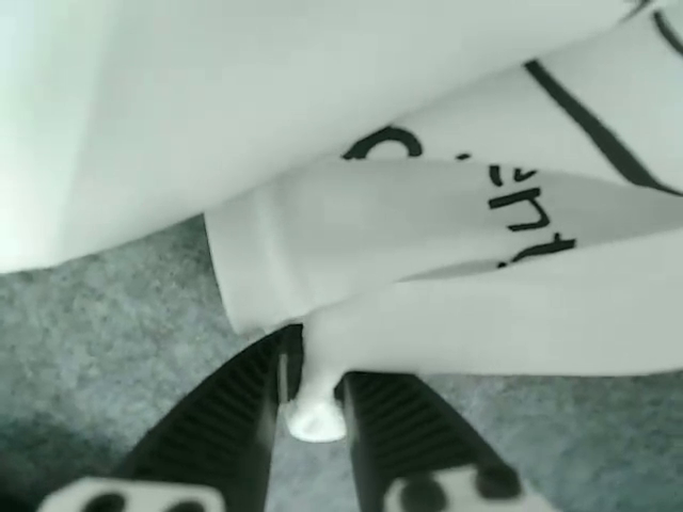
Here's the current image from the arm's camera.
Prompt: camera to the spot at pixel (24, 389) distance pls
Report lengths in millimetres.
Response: about 133 millimetres

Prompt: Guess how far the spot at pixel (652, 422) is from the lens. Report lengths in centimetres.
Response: about 15.4 centimetres

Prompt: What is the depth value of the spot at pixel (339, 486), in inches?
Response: about 6.2 inches

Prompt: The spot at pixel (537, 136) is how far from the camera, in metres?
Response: about 0.107 metres

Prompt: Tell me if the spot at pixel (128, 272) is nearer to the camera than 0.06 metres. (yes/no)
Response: no

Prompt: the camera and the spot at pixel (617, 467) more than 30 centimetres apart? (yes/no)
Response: no

